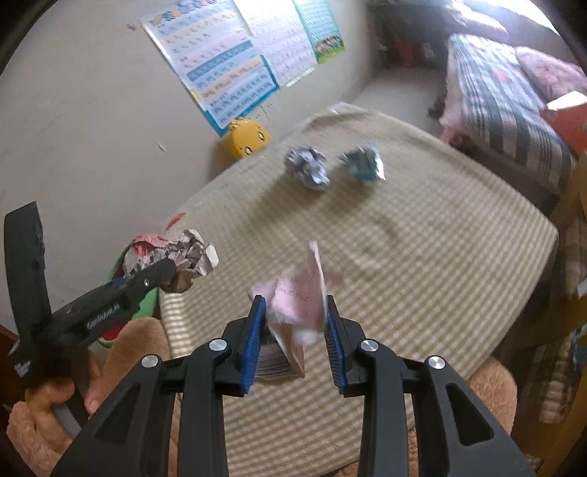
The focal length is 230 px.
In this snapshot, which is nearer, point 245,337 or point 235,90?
point 245,337

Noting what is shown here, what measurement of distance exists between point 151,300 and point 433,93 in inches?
76.53

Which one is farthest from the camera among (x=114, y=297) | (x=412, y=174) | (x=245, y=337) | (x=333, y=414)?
(x=412, y=174)

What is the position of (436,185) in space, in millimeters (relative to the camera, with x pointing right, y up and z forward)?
(200, 76, 269)

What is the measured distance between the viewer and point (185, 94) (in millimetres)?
584

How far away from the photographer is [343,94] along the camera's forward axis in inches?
50.20

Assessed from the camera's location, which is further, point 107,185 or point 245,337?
point 107,185

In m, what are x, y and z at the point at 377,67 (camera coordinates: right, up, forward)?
(0.768, 1.585, 1.553)

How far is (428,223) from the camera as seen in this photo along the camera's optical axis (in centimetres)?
24.6

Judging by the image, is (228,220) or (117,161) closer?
(228,220)

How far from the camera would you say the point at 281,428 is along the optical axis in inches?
6.90

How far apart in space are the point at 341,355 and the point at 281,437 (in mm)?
192

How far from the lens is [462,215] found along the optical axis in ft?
0.755

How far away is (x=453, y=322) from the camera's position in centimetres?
17.5

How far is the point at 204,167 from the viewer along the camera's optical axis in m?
0.750

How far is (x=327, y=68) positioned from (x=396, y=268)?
1360 mm

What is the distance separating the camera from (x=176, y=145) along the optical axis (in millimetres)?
636

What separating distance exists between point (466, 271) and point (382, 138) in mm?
273

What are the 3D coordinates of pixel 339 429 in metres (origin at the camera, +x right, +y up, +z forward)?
(0.044, -0.183, 0.158)

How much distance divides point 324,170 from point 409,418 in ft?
1.160

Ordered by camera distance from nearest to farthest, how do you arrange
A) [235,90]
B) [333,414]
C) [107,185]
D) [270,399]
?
[333,414]
[270,399]
[107,185]
[235,90]

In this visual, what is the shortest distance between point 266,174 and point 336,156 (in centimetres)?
13.3

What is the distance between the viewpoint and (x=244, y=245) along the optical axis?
33.2 centimetres
